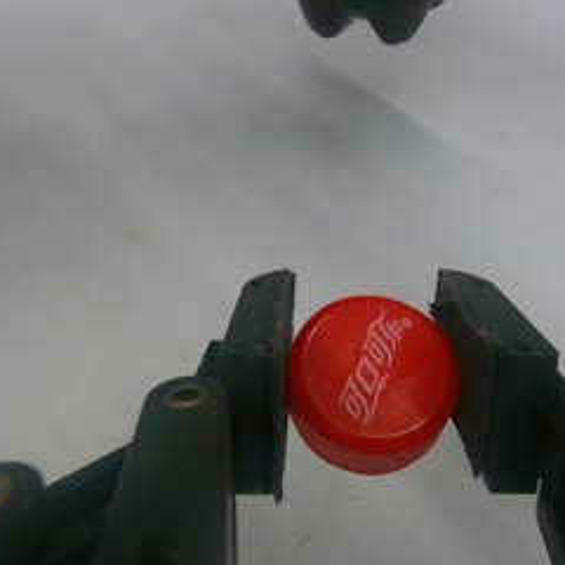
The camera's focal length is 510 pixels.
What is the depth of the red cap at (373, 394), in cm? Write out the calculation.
True size: about 3.0 cm
Edges: (373, 295), (373, 474)
Size in the image = 474 - 295 = 179 px
Distance = focal length * true size / size in the image = 510 * 3.0 / 179 = 8.5 cm
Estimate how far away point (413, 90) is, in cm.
24.1
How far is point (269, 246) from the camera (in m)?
0.201
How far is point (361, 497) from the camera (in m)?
0.153
